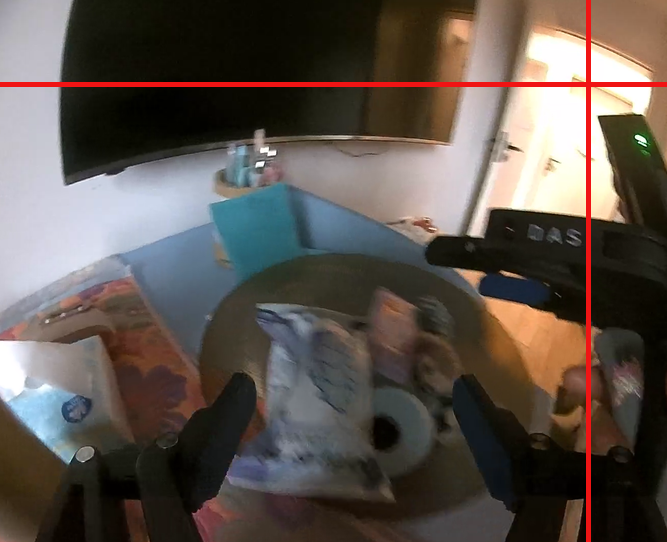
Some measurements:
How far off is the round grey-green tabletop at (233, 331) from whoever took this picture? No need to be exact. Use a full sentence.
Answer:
The distance from the camera to the round grey-green tabletop at (233, 331) is 10 inches.
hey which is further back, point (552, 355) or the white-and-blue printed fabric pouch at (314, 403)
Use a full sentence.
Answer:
Of point (552, 355) and the white-and-blue printed fabric pouch at (314, 403), the more remote from the camera is point (552, 355).
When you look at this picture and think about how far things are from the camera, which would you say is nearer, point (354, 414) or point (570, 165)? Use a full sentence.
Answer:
Checking point (354, 414) against point (570, 165), the one with less depth is point (354, 414).
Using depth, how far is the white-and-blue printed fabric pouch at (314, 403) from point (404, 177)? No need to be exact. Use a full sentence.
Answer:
The segment joining the white-and-blue printed fabric pouch at (314, 403) and point (404, 177) has a length of 38 inches.
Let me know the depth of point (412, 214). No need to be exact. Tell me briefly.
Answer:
Point (412, 214) has a depth from the camera of 47 inches.
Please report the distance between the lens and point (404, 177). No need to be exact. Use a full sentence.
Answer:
The estimated depth of point (404, 177) from the camera is 40 inches.
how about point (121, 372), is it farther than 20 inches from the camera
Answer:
No
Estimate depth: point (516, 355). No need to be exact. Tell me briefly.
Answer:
Point (516, 355) lies at roughly 10 inches from the camera.
